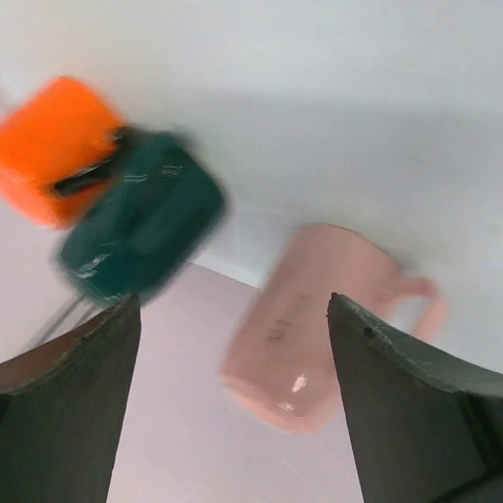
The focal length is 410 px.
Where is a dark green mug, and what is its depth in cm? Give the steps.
Position in the image: (163, 203)
Edges: (85, 293), (193, 160)
Apparent size = sqrt((193 - 85)^2 + (293 - 160)^2) = 171 px
Real size ≈ 11.0 cm
Distance from the camera = focal length * real size / apparent size = 410 * 11.0 / 171 = 26.4 cm
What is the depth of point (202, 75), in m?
0.217
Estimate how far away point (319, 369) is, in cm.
22.6
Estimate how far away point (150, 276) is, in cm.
26.7
